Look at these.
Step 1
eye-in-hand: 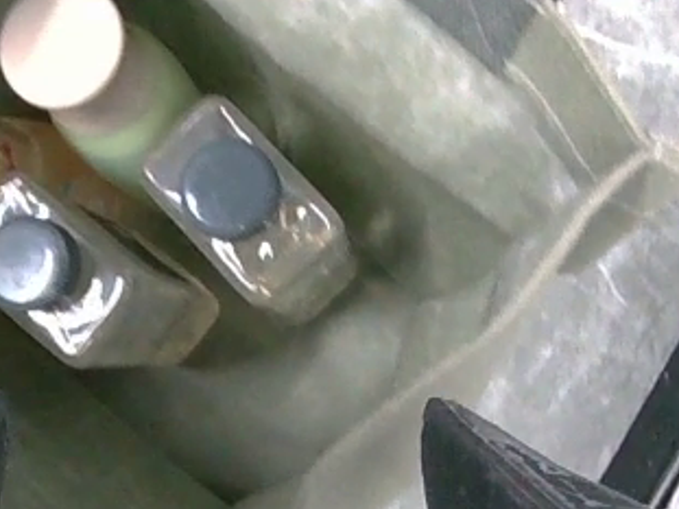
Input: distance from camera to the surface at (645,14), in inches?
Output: Roughly 19 inches.
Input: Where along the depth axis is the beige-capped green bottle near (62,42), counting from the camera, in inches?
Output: 12 inches.
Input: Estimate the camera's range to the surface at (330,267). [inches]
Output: Somewhere near 14 inches.
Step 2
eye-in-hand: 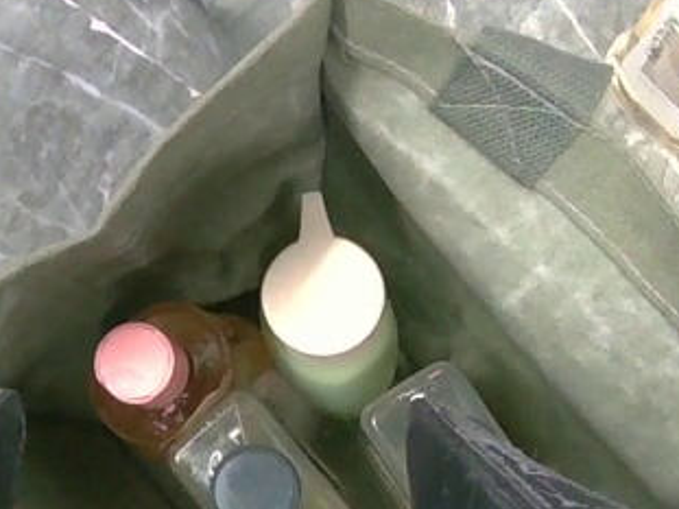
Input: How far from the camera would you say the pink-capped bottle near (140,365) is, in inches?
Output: Its depth is about 12 inches.
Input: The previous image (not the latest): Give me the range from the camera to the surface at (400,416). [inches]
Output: It's roughly 7 inches from the lens.
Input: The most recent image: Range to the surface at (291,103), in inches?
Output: About 12 inches from the camera.
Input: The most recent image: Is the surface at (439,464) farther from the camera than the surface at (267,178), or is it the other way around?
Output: The surface at (267,178), it's more distant.
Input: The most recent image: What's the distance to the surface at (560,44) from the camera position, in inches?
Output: The depth is 22 inches.
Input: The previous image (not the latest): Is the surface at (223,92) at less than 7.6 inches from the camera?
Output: no
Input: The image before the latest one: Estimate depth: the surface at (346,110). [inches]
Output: Somewhere near 11 inches.
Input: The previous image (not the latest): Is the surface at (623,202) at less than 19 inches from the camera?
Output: yes
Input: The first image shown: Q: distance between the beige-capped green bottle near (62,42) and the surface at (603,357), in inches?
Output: About 12 inches apart.
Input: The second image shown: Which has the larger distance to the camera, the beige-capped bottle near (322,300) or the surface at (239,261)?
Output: The surface at (239,261) sits farther back.
